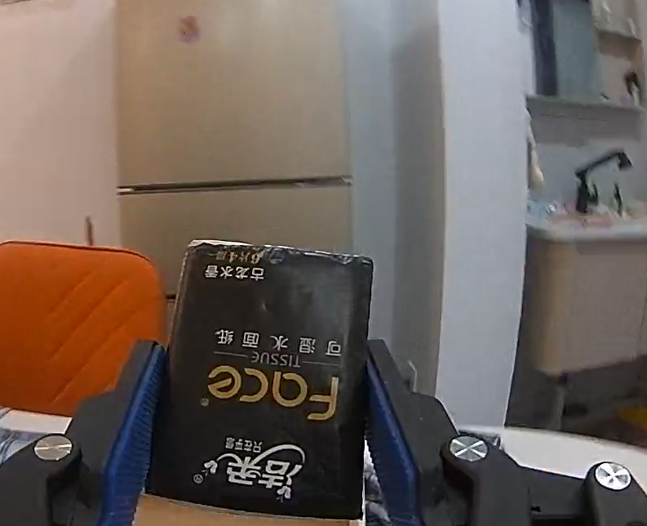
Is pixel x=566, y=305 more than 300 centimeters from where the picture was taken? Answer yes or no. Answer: No
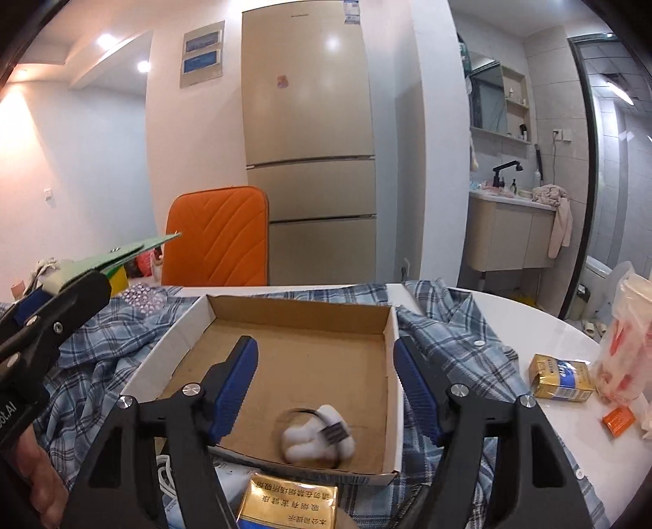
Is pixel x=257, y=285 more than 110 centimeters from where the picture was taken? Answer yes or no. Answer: No
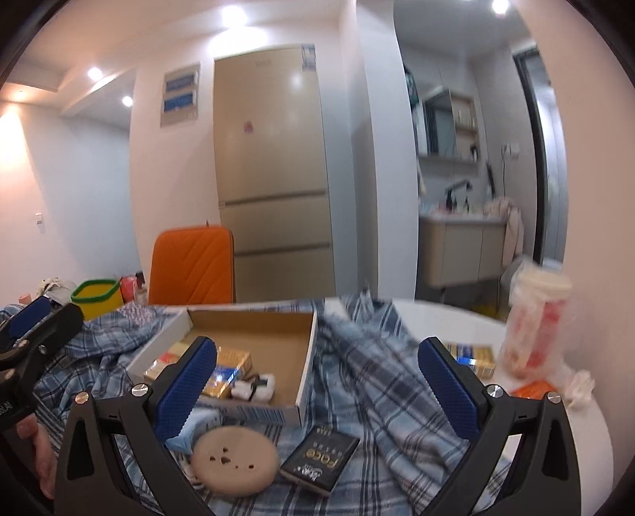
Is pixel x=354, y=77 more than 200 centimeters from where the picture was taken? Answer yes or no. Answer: No
